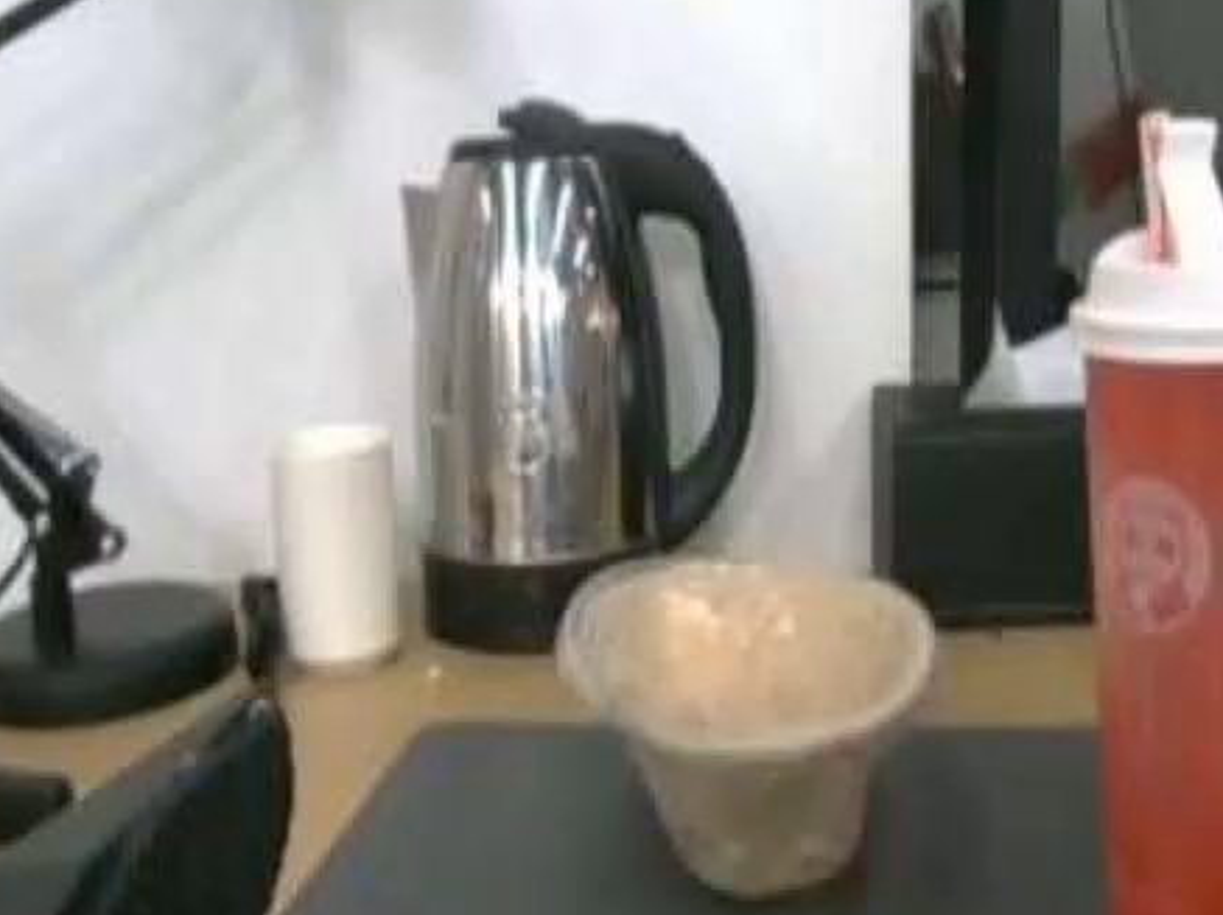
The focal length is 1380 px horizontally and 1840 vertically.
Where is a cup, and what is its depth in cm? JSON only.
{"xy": [328, 477], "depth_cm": 75.8}
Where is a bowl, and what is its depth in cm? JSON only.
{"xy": [701, 650], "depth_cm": 64.4}
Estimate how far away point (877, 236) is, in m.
0.896
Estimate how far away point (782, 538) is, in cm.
94.2
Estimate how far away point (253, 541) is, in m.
0.980
